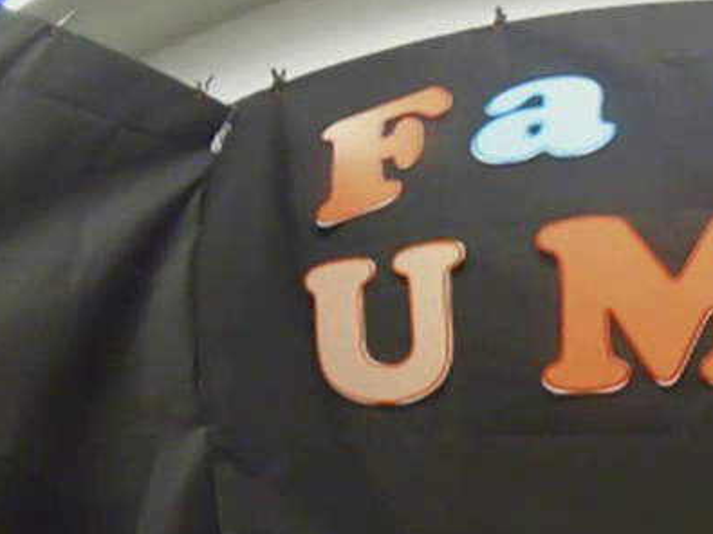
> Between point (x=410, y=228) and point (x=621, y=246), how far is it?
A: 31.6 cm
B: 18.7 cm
A
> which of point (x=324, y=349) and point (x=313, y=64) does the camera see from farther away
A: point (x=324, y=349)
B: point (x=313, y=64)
B
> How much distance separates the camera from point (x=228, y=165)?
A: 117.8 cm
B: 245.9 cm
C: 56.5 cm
A
